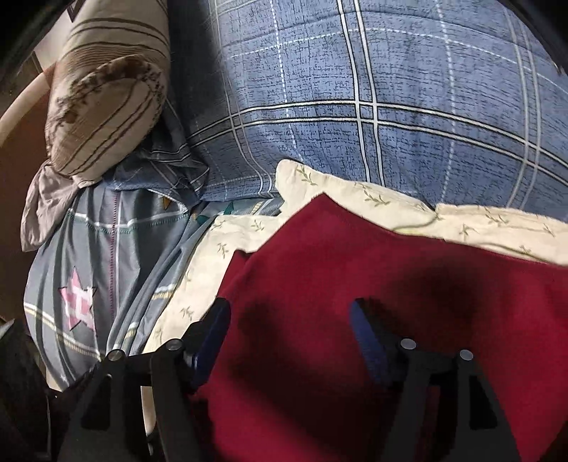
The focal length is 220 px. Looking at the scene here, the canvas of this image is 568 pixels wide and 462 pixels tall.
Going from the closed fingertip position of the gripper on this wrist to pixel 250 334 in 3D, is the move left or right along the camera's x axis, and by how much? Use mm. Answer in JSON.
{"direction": "left", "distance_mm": 24}

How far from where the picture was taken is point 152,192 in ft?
0.941

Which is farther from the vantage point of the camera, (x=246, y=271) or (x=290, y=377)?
(x=246, y=271)

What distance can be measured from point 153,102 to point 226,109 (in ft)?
0.286

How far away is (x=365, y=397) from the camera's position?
0.082 metres

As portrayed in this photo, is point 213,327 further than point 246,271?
No

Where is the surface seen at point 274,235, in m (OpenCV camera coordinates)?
(-0.009, -0.004, 0.157)

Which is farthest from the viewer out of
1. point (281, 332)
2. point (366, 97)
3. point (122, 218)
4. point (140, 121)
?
point (122, 218)

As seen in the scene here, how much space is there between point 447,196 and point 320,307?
0.506 ft

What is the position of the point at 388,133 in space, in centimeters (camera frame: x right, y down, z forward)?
(8.3, -8.9, 14.9)

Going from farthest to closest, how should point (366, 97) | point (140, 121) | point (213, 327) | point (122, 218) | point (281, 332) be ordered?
point (122, 218) > point (140, 121) > point (366, 97) > point (281, 332) > point (213, 327)

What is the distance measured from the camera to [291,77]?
160 millimetres

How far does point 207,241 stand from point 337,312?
19.0 centimetres

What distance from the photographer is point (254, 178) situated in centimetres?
28.0

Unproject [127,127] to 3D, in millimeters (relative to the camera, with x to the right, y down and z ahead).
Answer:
(-170, -121, 161)

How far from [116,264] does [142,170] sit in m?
0.150

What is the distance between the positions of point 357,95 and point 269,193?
0.521ft

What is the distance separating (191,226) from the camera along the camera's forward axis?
11.18 inches

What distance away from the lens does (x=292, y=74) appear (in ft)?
0.517

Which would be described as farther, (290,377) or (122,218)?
(122,218)

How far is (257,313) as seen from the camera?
129 millimetres

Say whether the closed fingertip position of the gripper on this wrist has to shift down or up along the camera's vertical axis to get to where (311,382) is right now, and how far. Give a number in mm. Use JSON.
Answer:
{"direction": "down", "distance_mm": 36}

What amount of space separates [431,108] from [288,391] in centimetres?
21.3

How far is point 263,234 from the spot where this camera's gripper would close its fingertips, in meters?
0.103

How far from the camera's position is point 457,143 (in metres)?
0.120

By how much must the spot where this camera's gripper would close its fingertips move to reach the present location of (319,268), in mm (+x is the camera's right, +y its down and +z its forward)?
(19, -20, 6)

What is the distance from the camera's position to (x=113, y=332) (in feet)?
0.684
